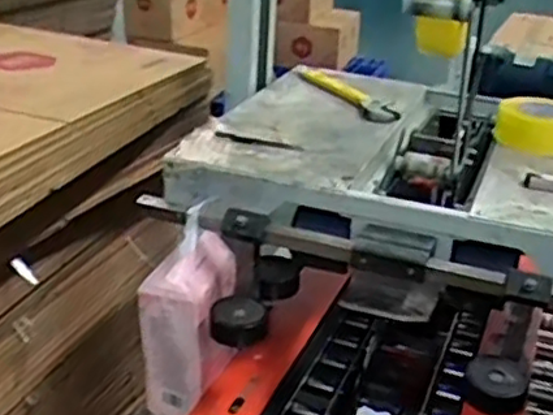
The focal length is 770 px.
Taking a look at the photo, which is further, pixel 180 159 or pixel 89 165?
pixel 89 165

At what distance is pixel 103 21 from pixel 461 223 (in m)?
1.52

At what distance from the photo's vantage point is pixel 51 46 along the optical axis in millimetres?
1442

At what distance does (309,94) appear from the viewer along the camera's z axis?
128.3 centimetres

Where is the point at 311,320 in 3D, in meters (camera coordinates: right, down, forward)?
(0.056, 0.180, 1.212)

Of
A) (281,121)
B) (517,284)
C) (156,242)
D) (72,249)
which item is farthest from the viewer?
(156,242)

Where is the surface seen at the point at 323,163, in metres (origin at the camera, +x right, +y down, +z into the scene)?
(0.065, -0.061, 1.054)

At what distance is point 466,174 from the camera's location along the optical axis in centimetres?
107.3

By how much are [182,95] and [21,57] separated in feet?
0.90

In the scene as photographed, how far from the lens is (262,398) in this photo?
1.09 m

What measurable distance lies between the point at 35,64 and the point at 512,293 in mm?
892

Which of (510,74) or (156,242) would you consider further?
(156,242)

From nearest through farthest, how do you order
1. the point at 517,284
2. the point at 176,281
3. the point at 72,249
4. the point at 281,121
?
the point at 517,284 → the point at 176,281 → the point at 281,121 → the point at 72,249

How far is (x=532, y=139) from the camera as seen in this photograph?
1.15 metres

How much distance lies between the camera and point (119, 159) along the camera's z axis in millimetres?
1291

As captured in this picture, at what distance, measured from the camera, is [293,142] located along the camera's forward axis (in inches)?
44.14

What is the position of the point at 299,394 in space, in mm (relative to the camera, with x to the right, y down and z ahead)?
(38, 304, 1236)

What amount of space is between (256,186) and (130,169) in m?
0.41

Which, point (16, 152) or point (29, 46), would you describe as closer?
point (16, 152)

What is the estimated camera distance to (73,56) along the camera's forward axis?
1.41m

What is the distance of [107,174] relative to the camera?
1.28 m

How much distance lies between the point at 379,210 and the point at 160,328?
1.073ft

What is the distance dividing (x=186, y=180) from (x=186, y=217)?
0.230ft
